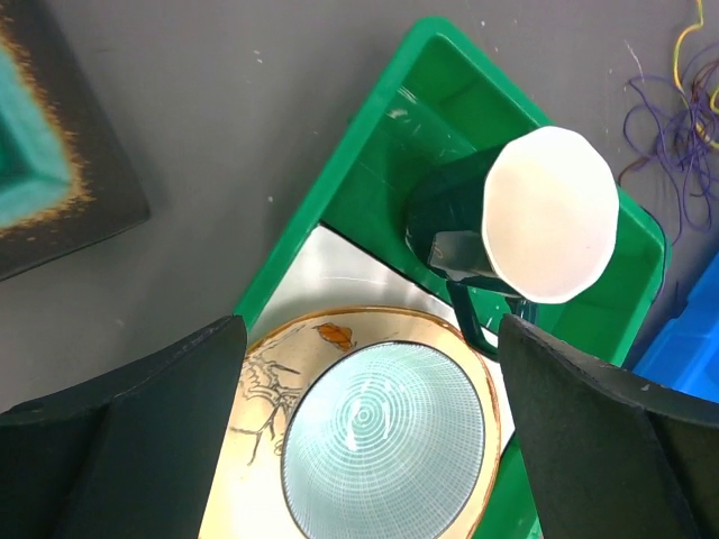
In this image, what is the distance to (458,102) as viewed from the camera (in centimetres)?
28.5

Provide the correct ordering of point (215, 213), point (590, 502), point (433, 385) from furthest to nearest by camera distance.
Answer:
point (215, 213)
point (433, 385)
point (590, 502)

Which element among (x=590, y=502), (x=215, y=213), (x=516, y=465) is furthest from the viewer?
(x=516, y=465)

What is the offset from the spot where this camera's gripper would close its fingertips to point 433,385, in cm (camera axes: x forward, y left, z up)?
(9.0, -3.6, -4.4)

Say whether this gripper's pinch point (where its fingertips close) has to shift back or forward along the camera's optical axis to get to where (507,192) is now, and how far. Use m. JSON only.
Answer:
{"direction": "forward", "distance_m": 0.051}

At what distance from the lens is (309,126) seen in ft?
0.919

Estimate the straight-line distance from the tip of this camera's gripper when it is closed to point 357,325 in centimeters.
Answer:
11.6

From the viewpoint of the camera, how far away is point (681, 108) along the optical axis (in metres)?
0.401

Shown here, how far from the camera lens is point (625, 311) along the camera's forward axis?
1.028ft

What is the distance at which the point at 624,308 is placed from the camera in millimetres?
315

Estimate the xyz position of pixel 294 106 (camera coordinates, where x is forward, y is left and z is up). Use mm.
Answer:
(276, 44, 104)

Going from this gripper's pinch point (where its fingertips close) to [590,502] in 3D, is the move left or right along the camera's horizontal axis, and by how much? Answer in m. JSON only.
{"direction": "right", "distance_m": 0.044}

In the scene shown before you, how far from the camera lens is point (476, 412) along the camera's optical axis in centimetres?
23.9

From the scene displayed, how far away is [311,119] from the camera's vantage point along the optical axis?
11.04 inches

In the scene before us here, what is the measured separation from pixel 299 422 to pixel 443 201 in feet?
0.434

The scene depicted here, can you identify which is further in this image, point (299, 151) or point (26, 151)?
point (299, 151)

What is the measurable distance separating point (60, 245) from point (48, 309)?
0.131 feet

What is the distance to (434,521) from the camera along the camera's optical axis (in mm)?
232

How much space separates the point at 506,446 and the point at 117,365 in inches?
10.61

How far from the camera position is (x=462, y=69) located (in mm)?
256

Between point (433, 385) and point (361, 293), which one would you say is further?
point (361, 293)

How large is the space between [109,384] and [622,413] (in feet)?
0.318

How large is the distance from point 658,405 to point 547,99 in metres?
0.330

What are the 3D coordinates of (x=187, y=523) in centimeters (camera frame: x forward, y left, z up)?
(10.5, 4.3, -6.2)

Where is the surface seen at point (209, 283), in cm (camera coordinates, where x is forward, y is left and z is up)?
(26.3, 9.3, -0.8)

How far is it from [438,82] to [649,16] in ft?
0.826

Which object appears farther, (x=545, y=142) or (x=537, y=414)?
(x=545, y=142)
